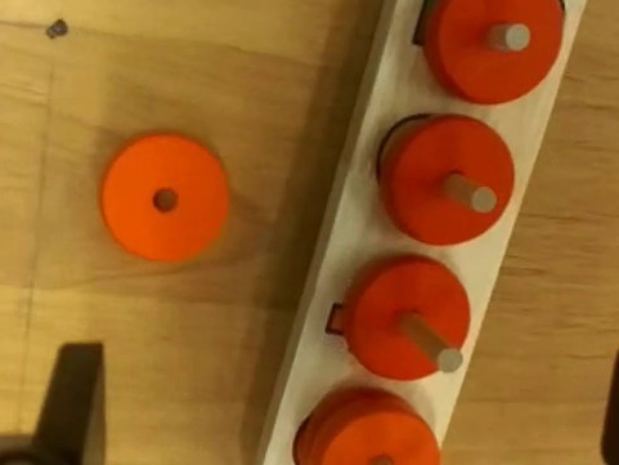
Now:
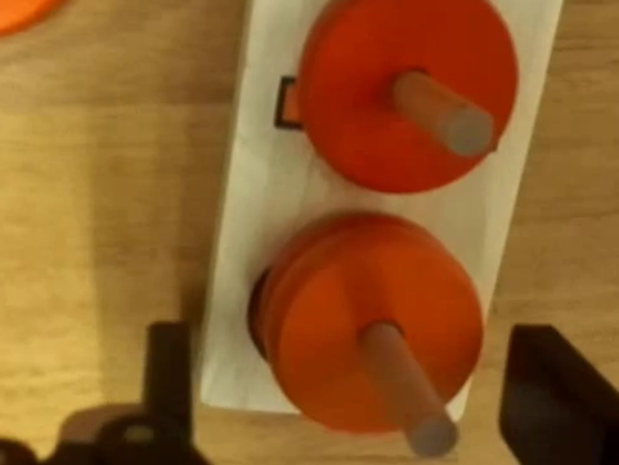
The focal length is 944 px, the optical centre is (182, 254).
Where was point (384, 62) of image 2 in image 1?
[397, 305]
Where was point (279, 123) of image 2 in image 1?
[328, 329]
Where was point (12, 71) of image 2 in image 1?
[166, 278]
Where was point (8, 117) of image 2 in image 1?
[158, 305]
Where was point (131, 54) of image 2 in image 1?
[240, 276]
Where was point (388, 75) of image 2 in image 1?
[398, 312]
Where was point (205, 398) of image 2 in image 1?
out of view
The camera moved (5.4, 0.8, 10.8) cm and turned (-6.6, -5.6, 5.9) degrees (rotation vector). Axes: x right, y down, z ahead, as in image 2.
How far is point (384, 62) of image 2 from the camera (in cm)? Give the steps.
Same point in image 1: (397, 305)
Lens distortion: small
With the camera's turn undone = (397, 305) rotated by (6.6, 5.6, -5.9) degrees = (496, 168)
Parallax in x = 496 - 384 = 112 px
Pixels from centre = 496 - 182 = 314 px
Depth = (focal length · move right - pixels from centre · move ahead) / parallax = (944 · 5.4 - 314 · 10.8) / 112 = (5097.6 - 3391.2) / 112 = 1706.4 / 112 = 15.2 cm
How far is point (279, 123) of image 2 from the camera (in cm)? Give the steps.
Same point in image 1: (328, 329)
Lens distortion: small
With the camera's turn undone = (328, 329) rotated by (6.6, 5.6, -5.9) degrees = (425, 200)
Parallax in x = 425 - 279 = 146 px
Pixels from centre = 425 - 182 = 243 px
Depth = (focal length · move right - pixels from centre · move ahead) / parallax = (944 · 5.4 - 243 · 10.8) / 146 = (5097.6 - 2624.4) / 146 = 2473.2 / 146 = 16.9 cm
